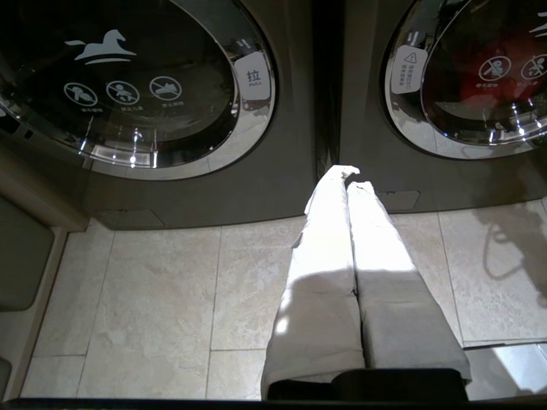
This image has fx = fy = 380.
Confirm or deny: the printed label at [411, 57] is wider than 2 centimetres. Yep.
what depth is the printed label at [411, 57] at I'd say 63.0 centimetres.
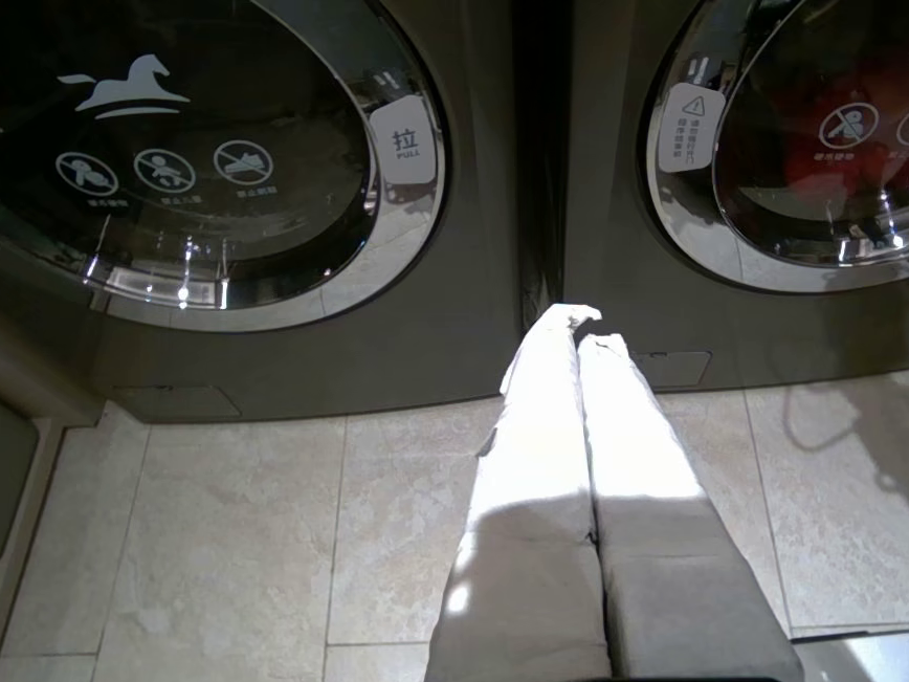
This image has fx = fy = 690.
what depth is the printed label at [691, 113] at I'd say 63.7 centimetres.
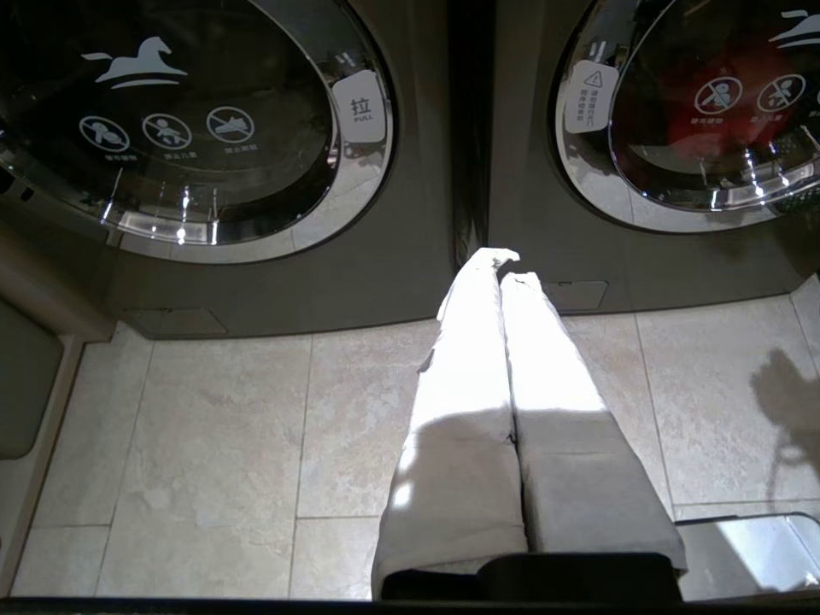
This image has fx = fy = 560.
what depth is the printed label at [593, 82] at I'd say 64.2 centimetres.
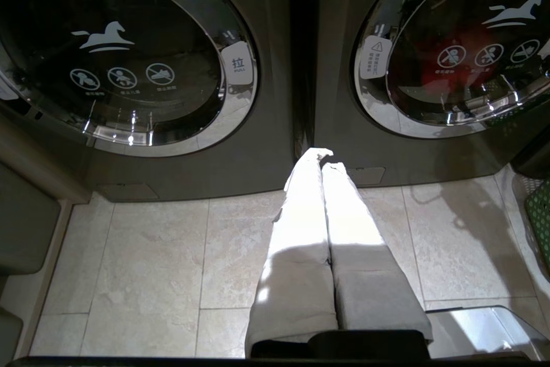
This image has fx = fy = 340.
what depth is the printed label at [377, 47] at I'd say 63.7 centimetres.
